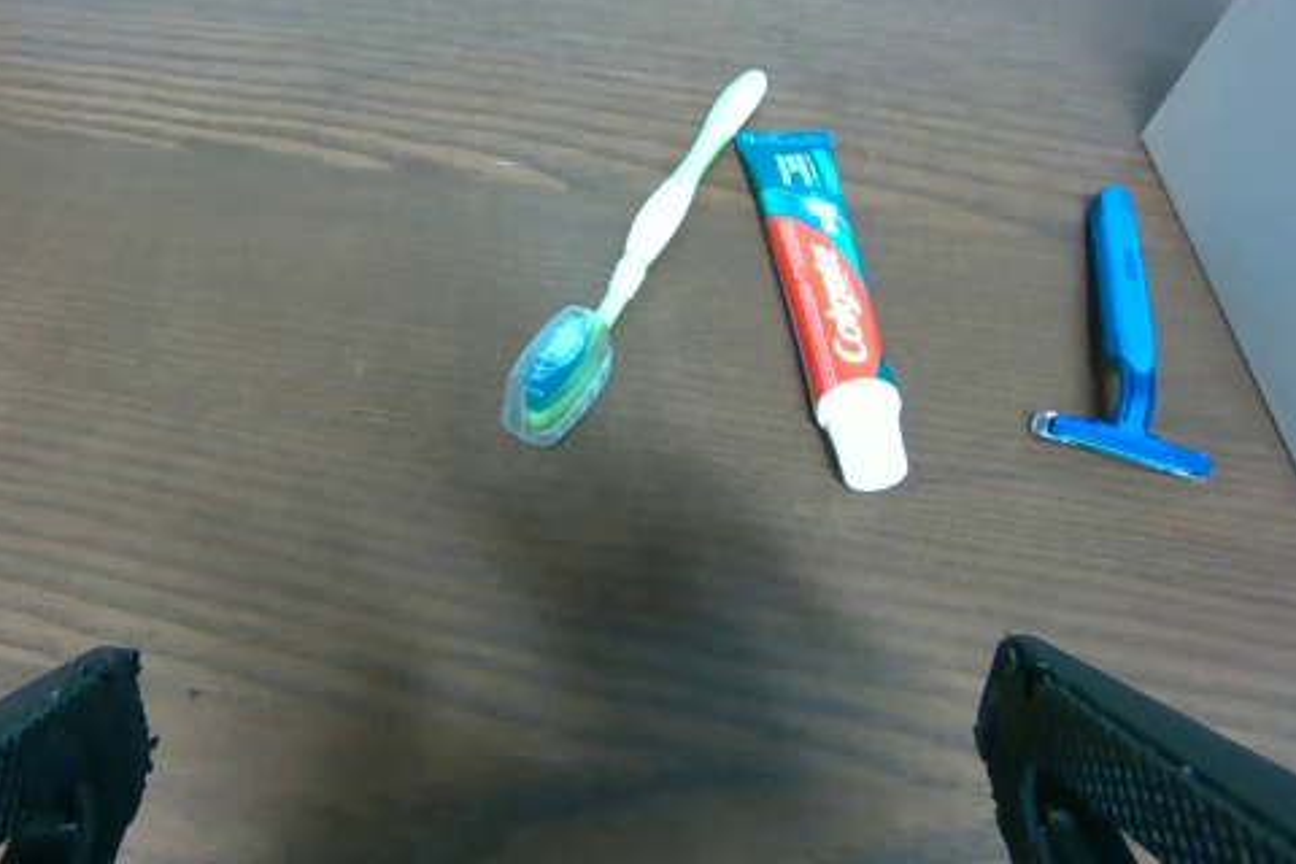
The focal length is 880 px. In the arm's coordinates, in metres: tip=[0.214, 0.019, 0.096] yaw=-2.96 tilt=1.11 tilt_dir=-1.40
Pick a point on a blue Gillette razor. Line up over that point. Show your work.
Blue Gillette razor: at (1119, 436)
Spot straight below the gripper: (519, 859)
Gap right in the image ≈ 0.158 m
Gap up in the image ≈ 0.100 m
Image right, in the arm's axes = (cos(yaw), sin(yaw)) = (cos(-2.96), sin(-2.96)) = (-0.984, -0.181)
Image up, in the arm's axes = (-sin(yaw), cos(yaw)) = (0.181, -0.984)
Move = gap right × image right + gap up × image up = 0.158 × (-0.984, -0.181) + 0.100 × (0.181, -0.984) = (-0.137, -0.127) m
Target = tip + move = (0.214, 0.019) + (-0.137, -0.127) = (0.077, -0.108) m
Length of the move = √((-0.137)² + (-0.127)²) = 0.187 m
Lined up to begin with (within 0.02 m)? 0.187 ≥ 0.02, so no
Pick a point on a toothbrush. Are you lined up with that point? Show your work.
Toothbrush: at (560, 373)
Spot straight below the gripper: (519, 859)
Gap right in the image ≈ 0.007 m
Gap up in the image ≈ 0.113 m
Image right, in the arm's axes = (cos(yaw), sin(yaw)) = (cos(-2.96), sin(-2.96)) = (-0.984, -0.181)
Image up, in the arm's axes = (-sin(yaw), cos(yaw)) = (0.181, -0.984)
Move = gap right × image right + gap up × image up = 0.007 × (-0.984, -0.181) + 0.113 × (0.181, -0.984) = (0.014, -0.112) m
Target = tip + move = (0.214, 0.019) + (0.014, -0.112) = (0.228, -0.093) m
Length of the move = √(0.014² + (-0.112)²) = 0.113 m
Lined up (within 0.02 m)? 0.113 ≥ 0.02, so no
